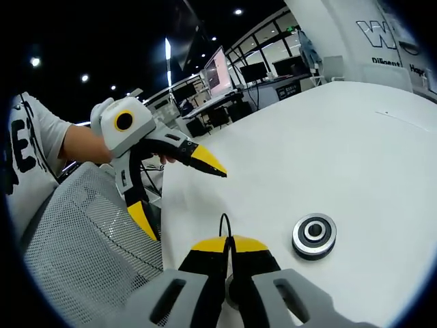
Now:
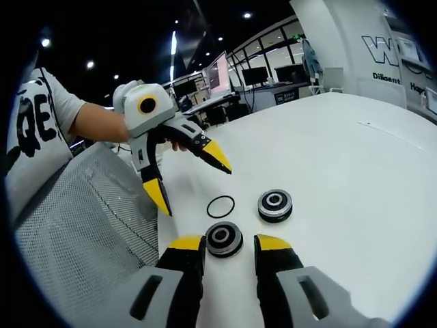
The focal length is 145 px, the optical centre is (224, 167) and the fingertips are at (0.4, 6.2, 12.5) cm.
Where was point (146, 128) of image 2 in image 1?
[127, 145]
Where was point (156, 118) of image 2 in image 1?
[136, 133]
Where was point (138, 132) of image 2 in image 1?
[120, 152]
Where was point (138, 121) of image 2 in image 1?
[117, 140]
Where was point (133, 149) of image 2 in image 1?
[116, 171]
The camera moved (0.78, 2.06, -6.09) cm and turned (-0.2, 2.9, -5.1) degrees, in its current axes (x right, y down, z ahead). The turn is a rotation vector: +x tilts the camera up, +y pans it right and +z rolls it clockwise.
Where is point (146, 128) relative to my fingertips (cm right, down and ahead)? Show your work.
Same point in image 1: (127, 145)
Lens distortion: too large to triangulate
Depth ~ 18.4 cm
Right of the camera ~ -11.4 cm
Down from the camera ~ -5.8 cm
Offset = (right, down, depth) - fingertips = (-11.4, -5.8, 18.4) - (0.4, 6.2, 12.5) = (-11.8, -12.0, 5.9) cm
Between the fingers? no
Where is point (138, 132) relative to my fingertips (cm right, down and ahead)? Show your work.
Same point in image 1: (120, 152)
Lens distortion: too large to triangulate
Depth ~ 18.0 cm
Right of the camera ~ -12.6 cm
Down from the camera ~ -5.1 cm
Offset = (right, down, depth) - fingertips = (-12.6, -5.1, 18.0) - (0.4, 6.2, 12.5) = (-13.0, -11.3, 5.5) cm
Between the fingers? no
